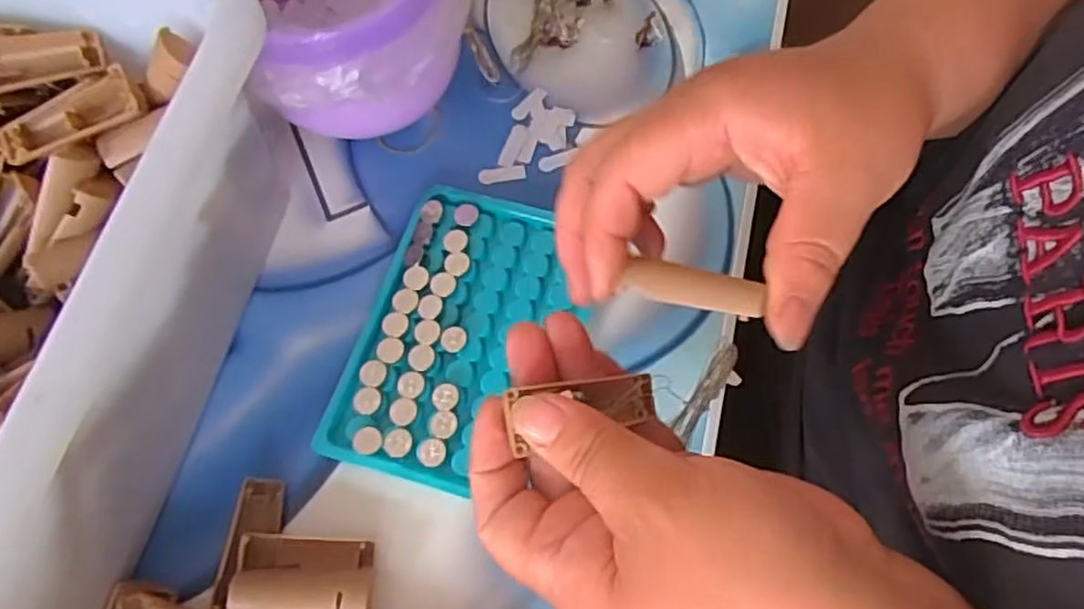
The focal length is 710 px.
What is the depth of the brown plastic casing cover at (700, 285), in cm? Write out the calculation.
Edges: (622, 273), (764, 305)
True size ≈ 4.5 cm
Apparent size = √((764 − 622)² + (305 − 273)²) = 146 px
Depth = focal length × true size ÷ apparent size = 710 × 4.5 ÷ 146 = 21.9 cm
